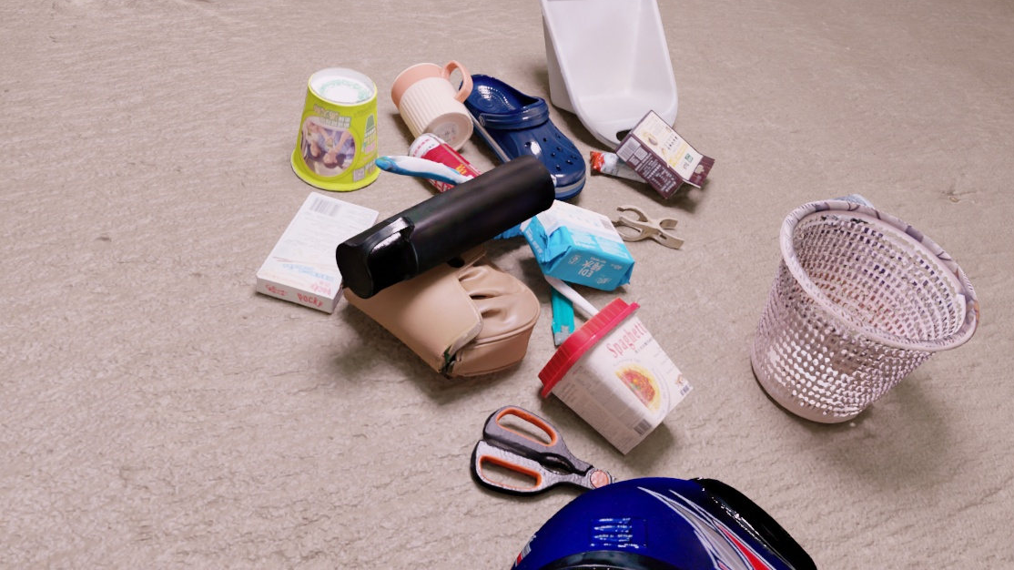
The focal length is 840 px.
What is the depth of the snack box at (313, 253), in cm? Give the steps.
Edge pixels: (338, 198), (290, 301)
Physical span across the line of sight ≈ 12.8 cm
Apparent span = √((338 − 290)² + (301 − 198)²) = 114 px
Distance from the camera = focal length × physical span / apparent span = 840 × 12.8 / 114 = 94.3 cm
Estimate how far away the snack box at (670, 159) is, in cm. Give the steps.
Edge pixels: (631, 129), (701, 186)
Physical span across the line of sight ≈ 13.2 cm
Apparent span = √((701 − 631)² + (186 − 129)²) = 90 px
Distance from the camera = focal length × physical span / apparent span = 840 × 13.2 / 90 = 123.2 cm
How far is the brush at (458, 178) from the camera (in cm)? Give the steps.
Edge pixels: (391, 155), (521, 234)
Physical span across the line of sight ≈ 17.4 cm
Apparent span = √((521 − 391)² + (234 − 155)²) = 152 px
Distance from the camera = focal length × physical span / apparent span = 840 × 17.4 / 152 = 96.2 cm
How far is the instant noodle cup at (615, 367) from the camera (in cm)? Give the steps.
Edge pixels: (540, 394), (638, 305)
Physical span across the line of sight ≈ 13.8 cm
Apparent span = √((638 − 540)² + (394 − 305)²) = 132 px
Distance from the camera = focal length × physical span / apparent span = 840 × 13.8 / 132 = 87.8 cm
